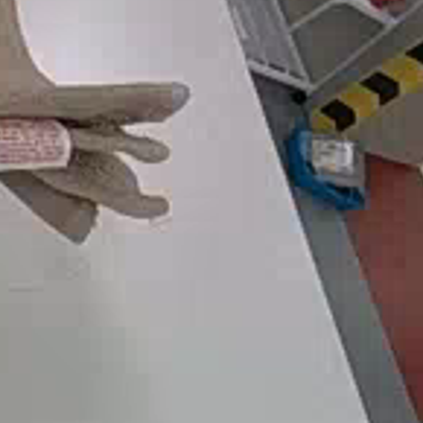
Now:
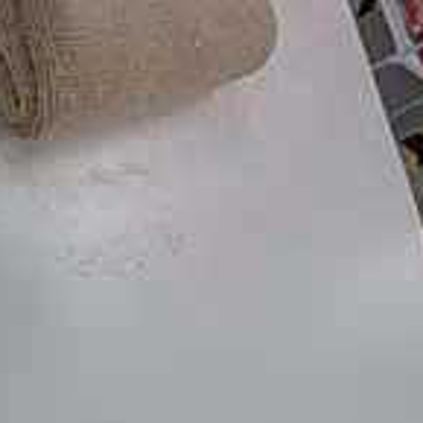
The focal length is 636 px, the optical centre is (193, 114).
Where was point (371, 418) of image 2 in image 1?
[143, 235]
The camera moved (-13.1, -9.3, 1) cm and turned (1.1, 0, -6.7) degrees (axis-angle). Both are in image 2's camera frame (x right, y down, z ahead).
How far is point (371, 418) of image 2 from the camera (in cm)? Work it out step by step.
Same point in image 1: (143, 235)
Lens distortion: small
Corrected for the turn = (143, 235) rotated by (-1.1, 0, 6.7) degrees = (128, 241)
Disparity in x = 128 - 371 = -243 px
Pixels from centre = 128 - 193 = -65 px
Depth = (focal length × move right - pixels from centre × move ahead) / disparity = (636 × (-13.1) - (-65) × 1) / (-243) = (-8331.6 - (-65)) / (-243) = -8266.6 / (-243) = 34.0 cm
